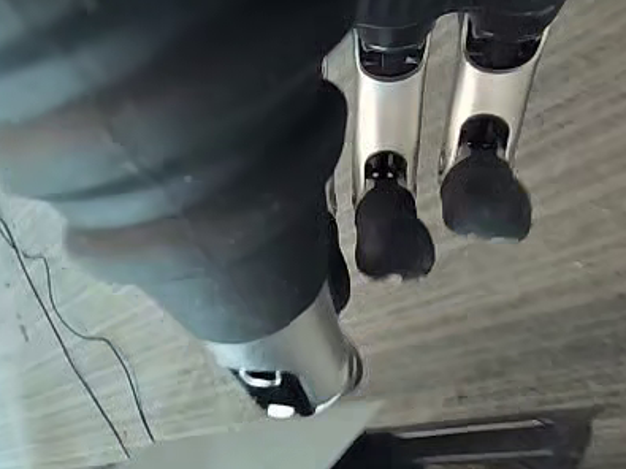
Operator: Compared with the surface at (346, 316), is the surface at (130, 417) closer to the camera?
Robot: No
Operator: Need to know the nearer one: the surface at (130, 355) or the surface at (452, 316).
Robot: Going with the surface at (452, 316).
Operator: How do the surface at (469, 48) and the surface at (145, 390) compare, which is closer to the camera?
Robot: The surface at (469, 48) is the nearer one.
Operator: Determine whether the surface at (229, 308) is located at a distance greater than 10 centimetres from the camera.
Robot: No
